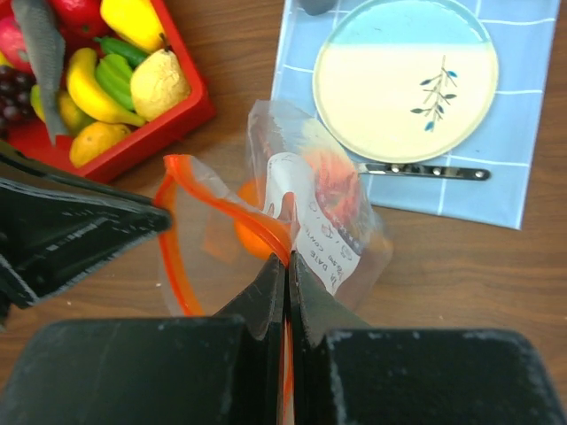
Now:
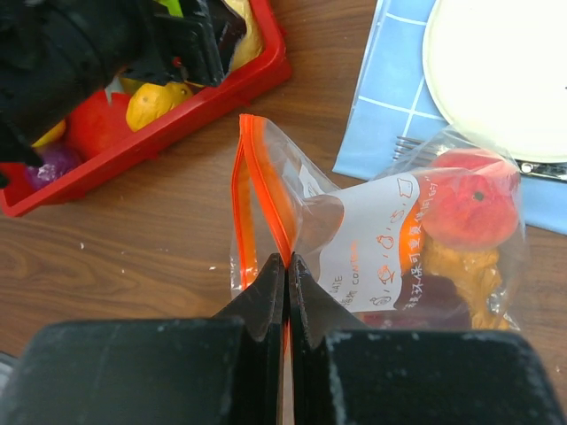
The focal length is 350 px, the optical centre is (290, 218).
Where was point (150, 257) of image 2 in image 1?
[97, 284]
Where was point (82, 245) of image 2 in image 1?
hidden
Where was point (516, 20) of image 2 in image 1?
[373, 68]
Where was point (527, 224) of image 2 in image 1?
[403, 210]
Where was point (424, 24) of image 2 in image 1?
[312, 71]
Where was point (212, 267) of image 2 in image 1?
[158, 284]
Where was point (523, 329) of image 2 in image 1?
[413, 291]
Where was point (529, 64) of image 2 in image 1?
[386, 96]
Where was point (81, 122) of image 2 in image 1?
hidden
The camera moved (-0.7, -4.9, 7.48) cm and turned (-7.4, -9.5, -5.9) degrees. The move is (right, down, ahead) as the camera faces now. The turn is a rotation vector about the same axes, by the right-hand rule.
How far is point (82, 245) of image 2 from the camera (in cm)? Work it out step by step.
Same point in image 1: hidden, so can't triangulate
Depth ≈ 52.1 cm
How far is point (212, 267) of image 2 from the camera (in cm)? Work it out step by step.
Same point in image 1: (158, 284)
Lens distortion: small
With the camera's turn undone = (158, 284) rotated by (7.4, 9.5, 5.9) degrees = (219, 226)
Parallax in y = 226 - 267 = -41 px
Pixels from centre = 226 - 218 = 8 px
Depth = (focal length · move down - pixels from centre · move ahead) / parallax = (350 · (-4.9) - 8 · 7.48) / (-41) = (-1715 - 59.84) / (-41) = -1774.84 / (-41) = 43.3 cm
